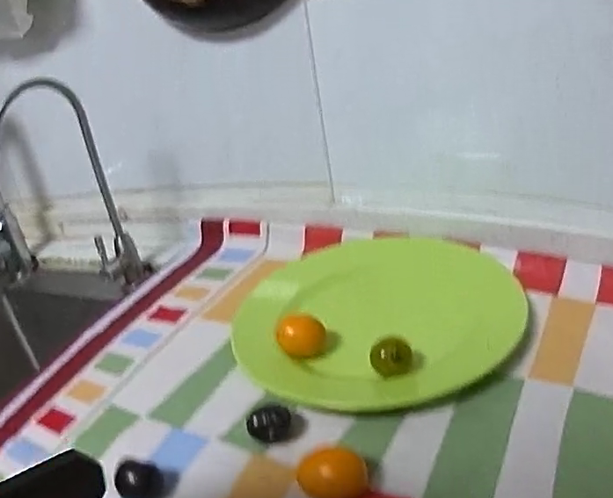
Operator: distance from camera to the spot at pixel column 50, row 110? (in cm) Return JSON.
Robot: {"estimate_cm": 68.8}
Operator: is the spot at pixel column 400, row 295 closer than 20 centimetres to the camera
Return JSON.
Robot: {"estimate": false}
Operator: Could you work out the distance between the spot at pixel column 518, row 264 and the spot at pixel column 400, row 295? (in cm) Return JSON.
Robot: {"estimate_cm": 10.7}
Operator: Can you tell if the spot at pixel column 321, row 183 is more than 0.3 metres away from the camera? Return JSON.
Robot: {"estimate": true}
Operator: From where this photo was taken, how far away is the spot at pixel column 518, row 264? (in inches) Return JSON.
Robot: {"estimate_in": 17.2}
